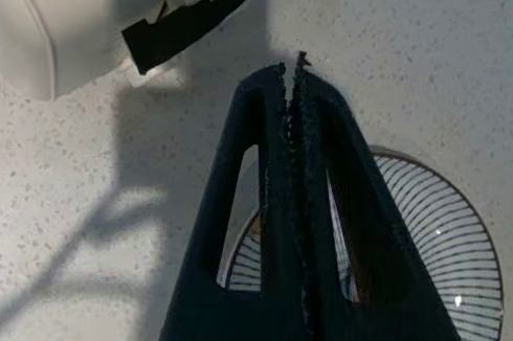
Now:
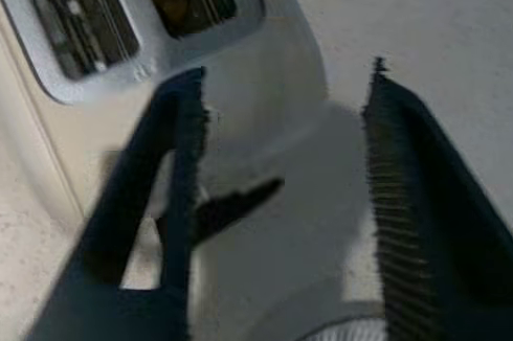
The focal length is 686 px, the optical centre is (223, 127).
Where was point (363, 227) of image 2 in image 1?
[341, 73]
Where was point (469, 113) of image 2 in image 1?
out of view
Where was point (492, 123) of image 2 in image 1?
out of view
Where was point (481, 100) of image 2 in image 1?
out of view
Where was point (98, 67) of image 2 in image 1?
out of view
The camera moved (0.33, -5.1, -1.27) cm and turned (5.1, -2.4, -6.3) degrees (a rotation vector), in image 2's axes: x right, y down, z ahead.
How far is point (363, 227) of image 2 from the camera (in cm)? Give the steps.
Match in image 1: (341, 73)
Lens distortion: small
Without the rotation = (341, 73) rotated by (-5.1, 2.4, 6.3) degrees = (372, 149)
Shift in y = 149 − 227 = -78 px
Pixels from centre = 149 − 127 = 22 px
Depth = (focal length × move down − pixels from centre × move ahead) / shift = (686 × (-5.1) − 22 × (-1.27)) / (-78) = (-3498.6 − (-27.94)) / (-78) = -3470.66 / (-78) = 44.5 cm
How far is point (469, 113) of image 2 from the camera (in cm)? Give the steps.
Match in image 1: out of view, so can't triangulate
Depth by eye ≈ 47.6 cm
